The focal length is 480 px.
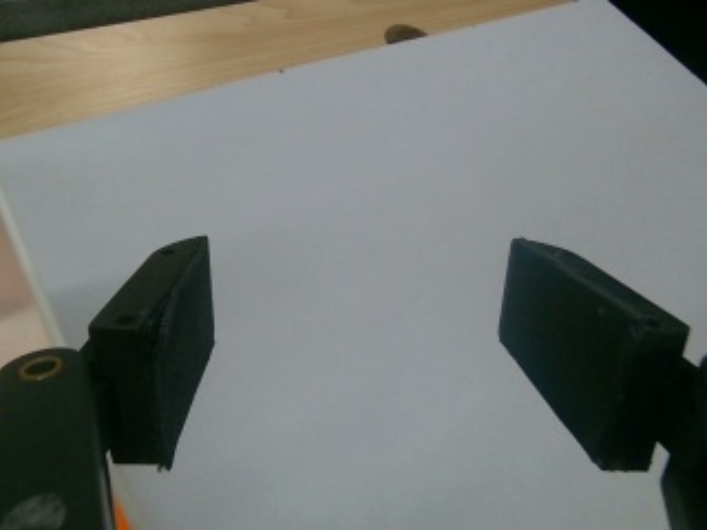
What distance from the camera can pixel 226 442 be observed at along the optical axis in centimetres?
20.8

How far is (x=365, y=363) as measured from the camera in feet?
0.81

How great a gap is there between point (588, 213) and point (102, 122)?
1.075ft

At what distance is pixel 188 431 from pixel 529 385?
17.9 centimetres

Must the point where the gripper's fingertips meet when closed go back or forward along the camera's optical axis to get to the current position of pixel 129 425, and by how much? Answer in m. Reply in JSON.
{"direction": "back", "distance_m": 0.042}

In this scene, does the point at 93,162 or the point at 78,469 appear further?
the point at 93,162

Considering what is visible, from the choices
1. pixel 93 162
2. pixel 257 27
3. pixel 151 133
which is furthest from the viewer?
pixel 257 27

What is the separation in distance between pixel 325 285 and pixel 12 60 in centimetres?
26.2

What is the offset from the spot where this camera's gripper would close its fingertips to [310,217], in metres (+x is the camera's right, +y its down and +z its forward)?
(-0.025, -0.030, 0.169)

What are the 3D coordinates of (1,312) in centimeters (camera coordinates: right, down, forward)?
(-15.8, 2.1, 20.0)

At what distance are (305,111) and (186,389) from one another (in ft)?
0.89

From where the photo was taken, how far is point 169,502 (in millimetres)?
191

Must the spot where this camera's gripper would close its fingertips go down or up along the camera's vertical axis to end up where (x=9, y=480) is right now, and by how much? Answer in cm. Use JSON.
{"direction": "down", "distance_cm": 2.1}

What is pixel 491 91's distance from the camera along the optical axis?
1.282 ft

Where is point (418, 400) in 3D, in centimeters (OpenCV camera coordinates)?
(3.2, 6.8, 24.5)

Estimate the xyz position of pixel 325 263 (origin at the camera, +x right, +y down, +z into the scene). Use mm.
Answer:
(-16, -1, 268)

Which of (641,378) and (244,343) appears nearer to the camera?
(641,378)

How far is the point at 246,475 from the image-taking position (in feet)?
0.67

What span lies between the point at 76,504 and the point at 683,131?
0.52 metres

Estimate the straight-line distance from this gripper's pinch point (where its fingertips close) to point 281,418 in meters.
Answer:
0.13

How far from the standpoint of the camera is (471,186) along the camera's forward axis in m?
0.33

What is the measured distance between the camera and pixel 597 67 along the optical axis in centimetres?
45.3

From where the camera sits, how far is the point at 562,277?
90 millimetres

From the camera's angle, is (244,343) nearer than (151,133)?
Yes

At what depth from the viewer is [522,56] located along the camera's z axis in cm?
43.0

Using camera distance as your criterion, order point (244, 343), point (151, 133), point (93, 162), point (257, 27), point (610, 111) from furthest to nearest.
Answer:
1. point (610, 111)
2. point (257, 27)
3. point (151, 133)
4. point (93, 162)
5. point (244, 343)

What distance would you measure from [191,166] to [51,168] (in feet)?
0.25
